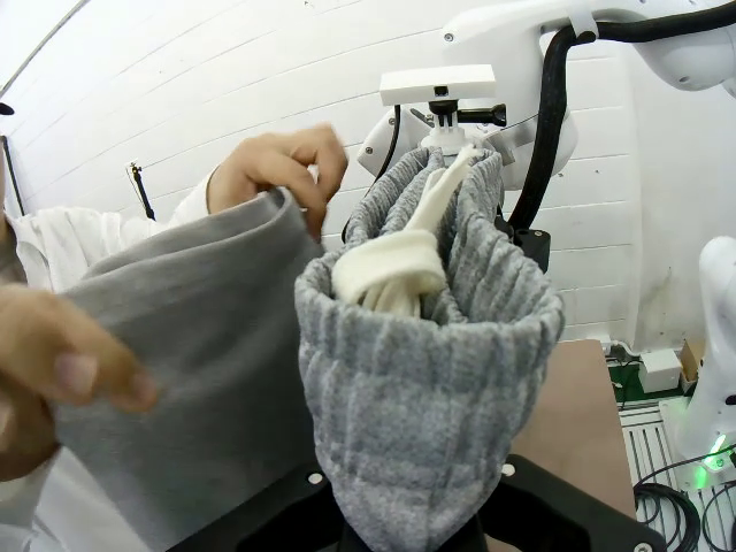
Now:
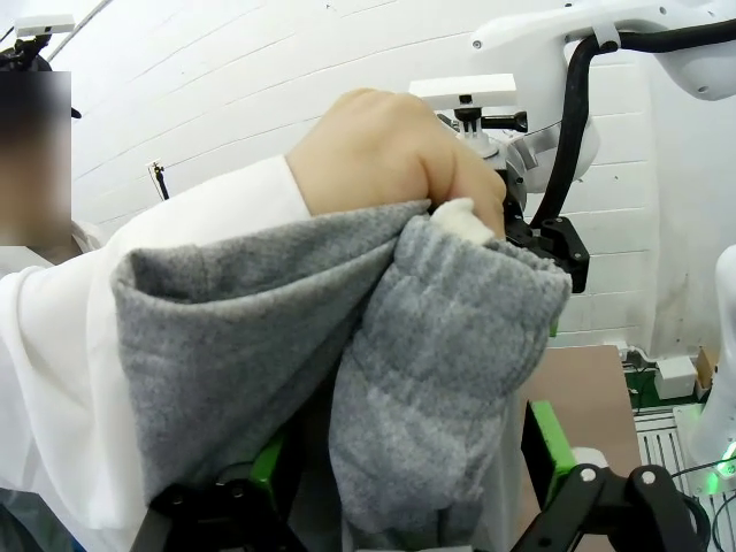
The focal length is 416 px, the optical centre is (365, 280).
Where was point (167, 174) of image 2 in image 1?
[145, 174]
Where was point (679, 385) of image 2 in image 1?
[664, 379]
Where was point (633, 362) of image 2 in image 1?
[616, 356]
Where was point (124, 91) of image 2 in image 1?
[103, 90]
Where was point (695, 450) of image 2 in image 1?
[682, 444]
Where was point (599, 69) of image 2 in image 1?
[579, 63]
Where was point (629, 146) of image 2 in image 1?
[610, 140]
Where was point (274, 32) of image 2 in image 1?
[252, 29]
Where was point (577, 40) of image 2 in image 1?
[553, 31]
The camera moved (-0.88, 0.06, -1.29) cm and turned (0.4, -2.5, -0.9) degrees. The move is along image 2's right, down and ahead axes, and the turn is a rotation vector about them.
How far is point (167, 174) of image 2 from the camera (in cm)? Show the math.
Match in image 1: (145, 174)
Lens distortion: too large to triangulate
Depth by eye ≈ 214.2 cm
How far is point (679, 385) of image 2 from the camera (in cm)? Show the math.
Match in image 1: (664, 379)
Lens distortion: too large to triangulate
Depth by eye ≈ 126.1 cm
